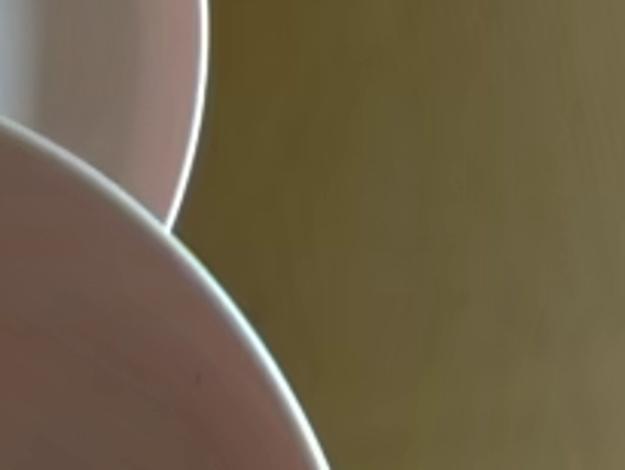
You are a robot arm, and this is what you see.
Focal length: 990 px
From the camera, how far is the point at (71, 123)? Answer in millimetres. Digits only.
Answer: 193
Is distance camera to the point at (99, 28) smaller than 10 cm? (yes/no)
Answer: no
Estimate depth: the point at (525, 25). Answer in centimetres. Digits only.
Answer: 61.0
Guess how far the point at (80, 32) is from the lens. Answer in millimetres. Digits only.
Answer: 190
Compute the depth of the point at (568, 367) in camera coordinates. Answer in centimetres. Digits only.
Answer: 65.5
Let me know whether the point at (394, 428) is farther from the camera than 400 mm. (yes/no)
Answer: yes
